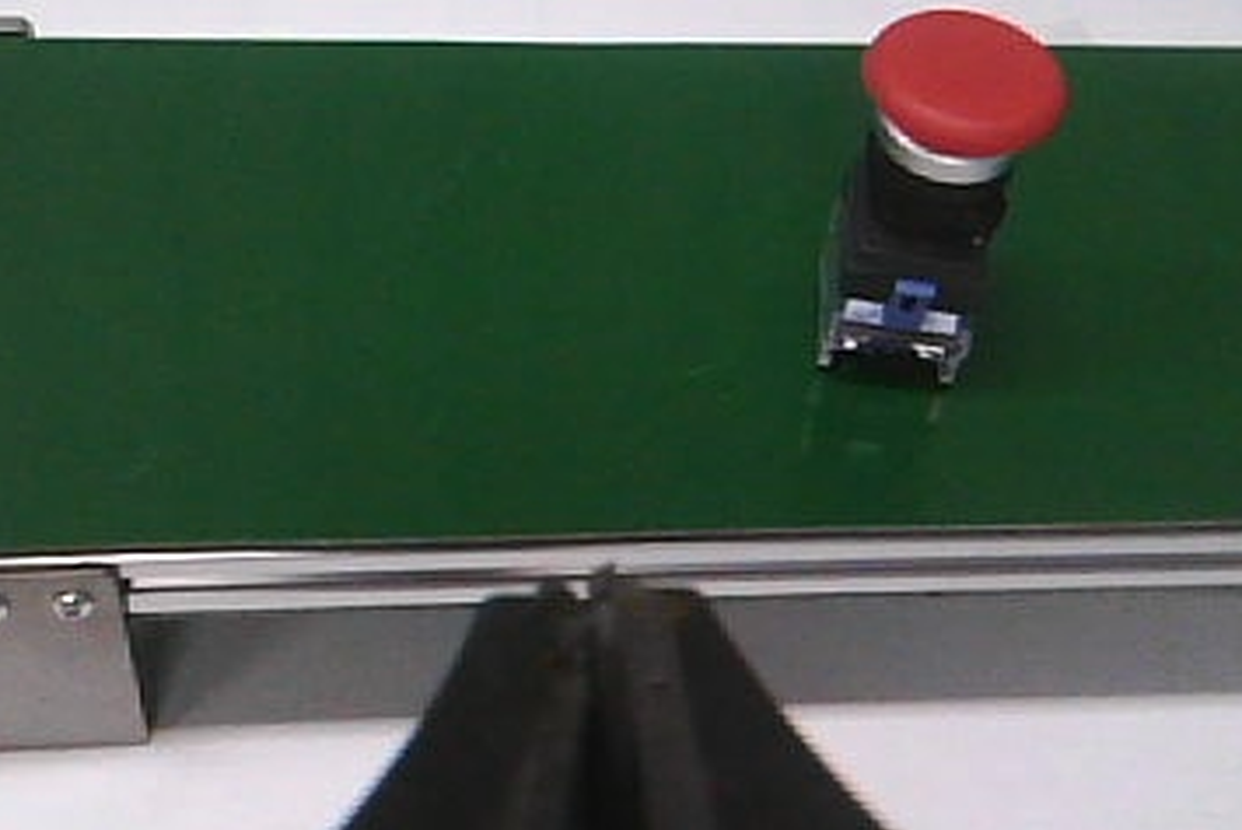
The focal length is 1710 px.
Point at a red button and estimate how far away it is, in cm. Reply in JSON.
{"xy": [963, 82], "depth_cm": 32.6}
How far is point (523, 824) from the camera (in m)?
0.084
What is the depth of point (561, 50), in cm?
42.9
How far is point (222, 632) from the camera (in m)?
0.392
